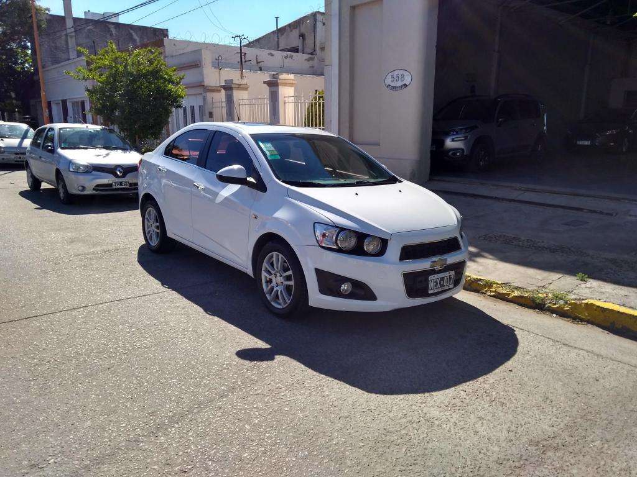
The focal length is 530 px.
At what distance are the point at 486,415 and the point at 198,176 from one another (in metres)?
3.85

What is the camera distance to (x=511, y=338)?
177 inches

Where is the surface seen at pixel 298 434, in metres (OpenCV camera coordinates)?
(-0.11, 1.15, 3.10)

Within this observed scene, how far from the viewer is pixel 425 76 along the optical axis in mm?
11086

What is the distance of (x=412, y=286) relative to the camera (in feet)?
14.2

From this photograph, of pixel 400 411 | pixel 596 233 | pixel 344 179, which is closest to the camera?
pixel 400 411

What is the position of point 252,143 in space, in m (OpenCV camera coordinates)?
(-0.66, -0.96, 5.31)

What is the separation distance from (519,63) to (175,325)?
1717 centimetres

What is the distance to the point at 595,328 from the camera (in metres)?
4.81

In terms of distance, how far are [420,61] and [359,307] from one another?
8128 millimetres

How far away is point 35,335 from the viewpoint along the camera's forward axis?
14.5 ft

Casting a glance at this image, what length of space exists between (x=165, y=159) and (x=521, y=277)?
4389 mm

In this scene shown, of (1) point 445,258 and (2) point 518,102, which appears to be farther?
(2) point 518,102

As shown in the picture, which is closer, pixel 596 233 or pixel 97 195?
pixel 596 233

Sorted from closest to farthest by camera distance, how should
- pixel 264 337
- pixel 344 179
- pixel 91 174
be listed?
pixel 264 337 → pixel 344 179 → pixel 91 174

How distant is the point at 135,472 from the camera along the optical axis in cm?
277

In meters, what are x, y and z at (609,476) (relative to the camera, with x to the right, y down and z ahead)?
(1.54, 1.26, 2.80)

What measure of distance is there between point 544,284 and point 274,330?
2.92 meters

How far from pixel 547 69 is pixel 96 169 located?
16.5 metres

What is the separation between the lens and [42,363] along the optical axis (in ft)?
12.9

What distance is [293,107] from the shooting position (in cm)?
1520

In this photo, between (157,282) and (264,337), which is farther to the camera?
(157,282)

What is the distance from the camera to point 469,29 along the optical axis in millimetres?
16172
